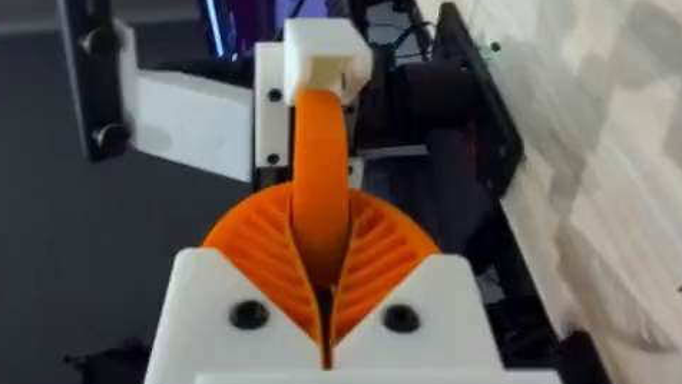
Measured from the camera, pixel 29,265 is 2.08m away.
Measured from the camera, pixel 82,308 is 1.96m away.
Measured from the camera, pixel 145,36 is 4.01m away.
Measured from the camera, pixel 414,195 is 2.12m away.
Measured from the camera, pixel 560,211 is 0.37m away.
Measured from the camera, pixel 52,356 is 1.82m away.
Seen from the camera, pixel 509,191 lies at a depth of 0.44m.
